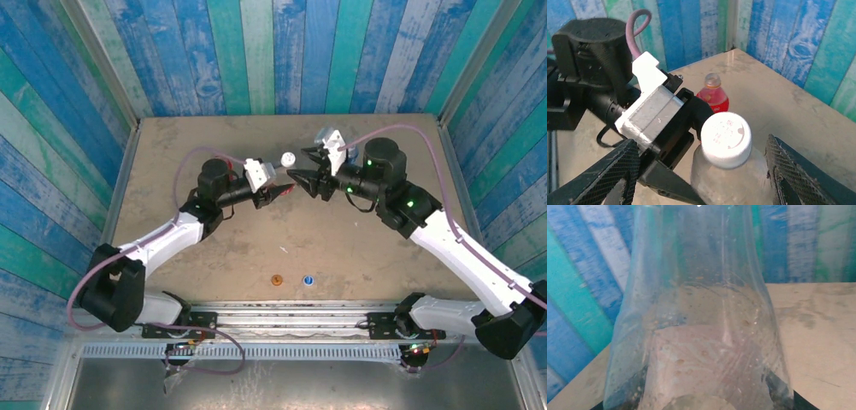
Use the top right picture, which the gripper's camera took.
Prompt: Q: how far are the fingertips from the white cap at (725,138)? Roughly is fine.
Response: The white cap at (725,138) is 1 in away.

